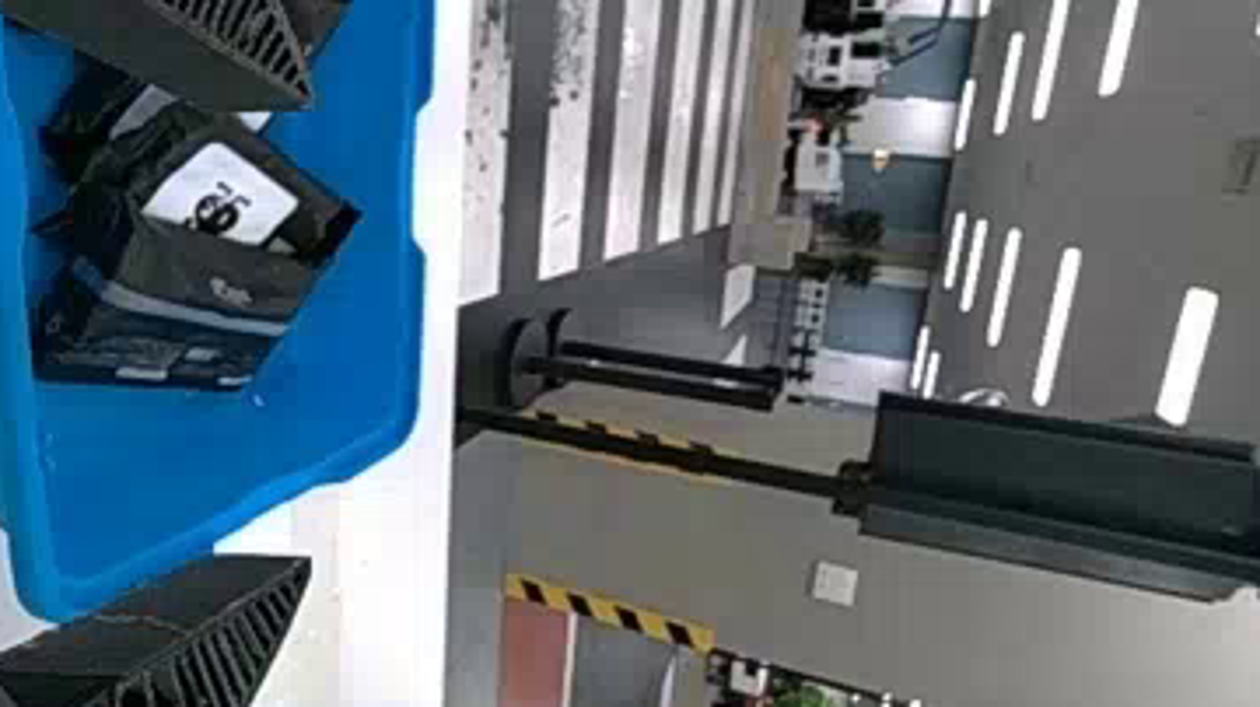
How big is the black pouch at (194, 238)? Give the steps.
Real size ≈ 12.2 cm
Opposite edges: (106, 378), (258, 139)
Apparent size = √((258 − 106)² + (378 − 139)²) = 283 px
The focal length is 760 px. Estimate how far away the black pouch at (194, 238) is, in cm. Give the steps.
Depth = focal length × real size / apparent size = 760 × 12.2 / 283 = 32.8 cm
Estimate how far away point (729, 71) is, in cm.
552.3
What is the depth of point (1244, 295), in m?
3.296
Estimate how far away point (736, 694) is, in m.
9.617
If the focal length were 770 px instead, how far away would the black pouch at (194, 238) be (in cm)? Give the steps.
Depth = focal length × real size / apparent size = 770 × 12.2 / 283 = 33.2 cm
